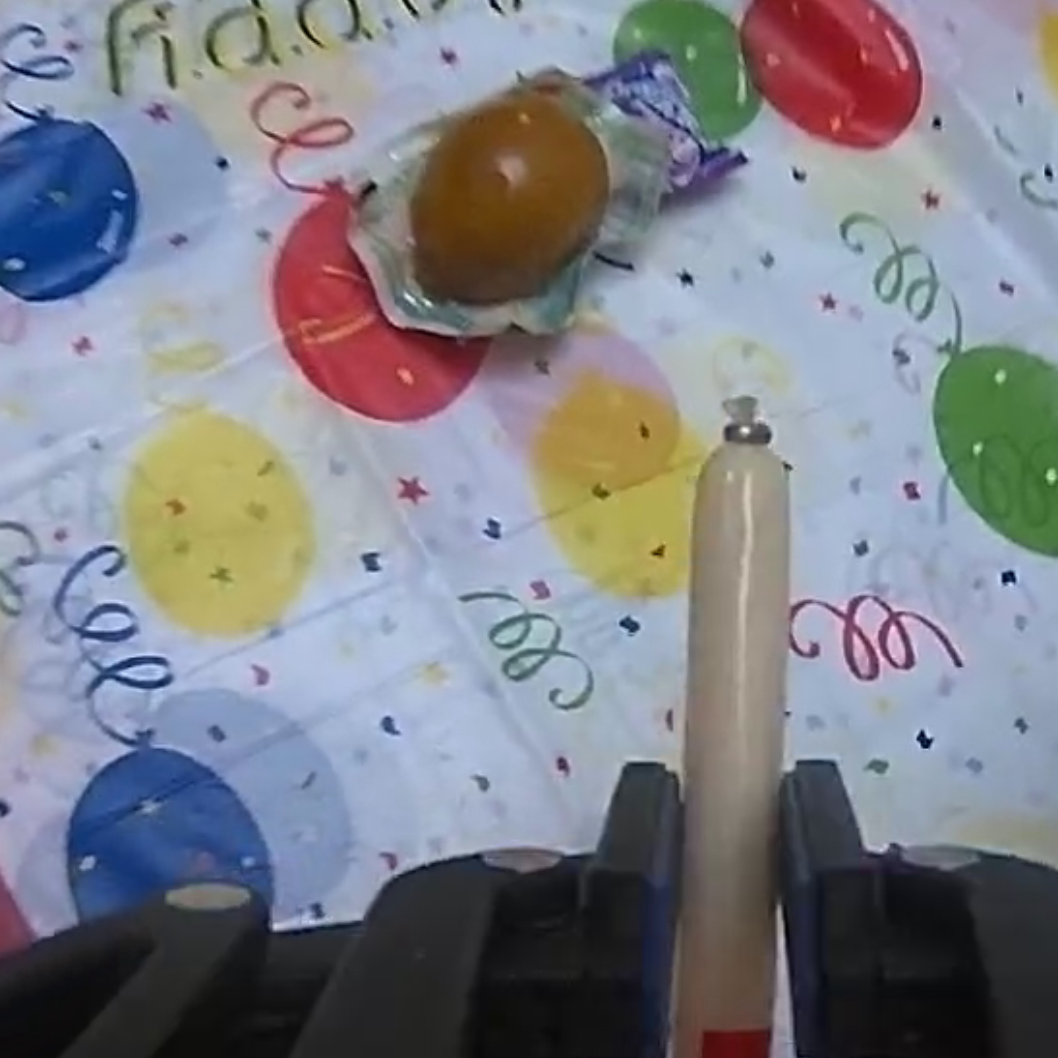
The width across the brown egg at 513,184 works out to 1.8 inches.
